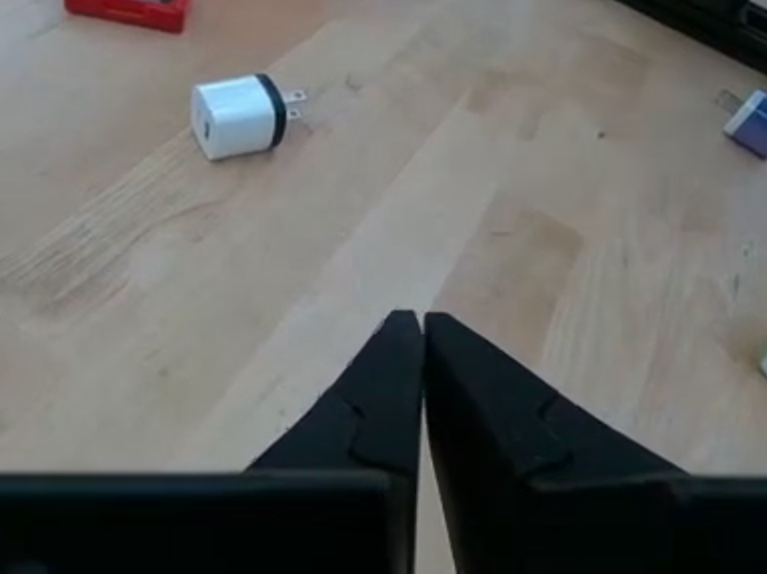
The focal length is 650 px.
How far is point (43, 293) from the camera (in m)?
0.231
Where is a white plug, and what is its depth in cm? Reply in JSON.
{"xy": [243, 111], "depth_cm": 28.0}
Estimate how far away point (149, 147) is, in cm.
29.0
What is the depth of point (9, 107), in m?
0.285
